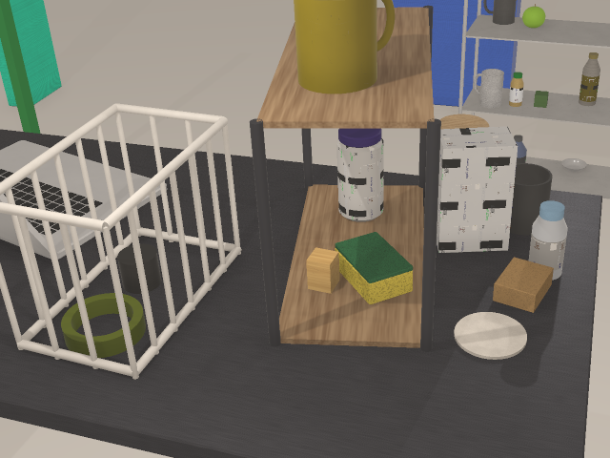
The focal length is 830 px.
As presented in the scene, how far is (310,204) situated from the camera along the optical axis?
4.163ft

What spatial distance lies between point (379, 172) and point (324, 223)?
0.370 feet

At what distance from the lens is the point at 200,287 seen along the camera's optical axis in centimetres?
108.5

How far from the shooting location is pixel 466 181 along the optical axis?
1.091m

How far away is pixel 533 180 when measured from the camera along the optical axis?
120.2cm

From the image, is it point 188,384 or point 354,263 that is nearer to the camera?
point 188,384

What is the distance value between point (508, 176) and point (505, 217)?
6.1 cm

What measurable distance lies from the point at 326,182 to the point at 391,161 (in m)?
1.781

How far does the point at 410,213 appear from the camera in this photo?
1.232 m

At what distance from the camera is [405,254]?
1.139 meters

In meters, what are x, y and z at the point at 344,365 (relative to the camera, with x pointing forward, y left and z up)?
(0.959, -0.046, -0.158)

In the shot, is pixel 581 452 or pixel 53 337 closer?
pixel 581 452

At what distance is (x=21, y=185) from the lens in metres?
1.358

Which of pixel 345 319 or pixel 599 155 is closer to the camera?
pixel 345 319

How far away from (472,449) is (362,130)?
1.627 ft

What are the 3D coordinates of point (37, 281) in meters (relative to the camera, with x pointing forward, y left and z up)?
(0.935, 0.302, -0.060)

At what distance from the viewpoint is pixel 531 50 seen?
4.034 m
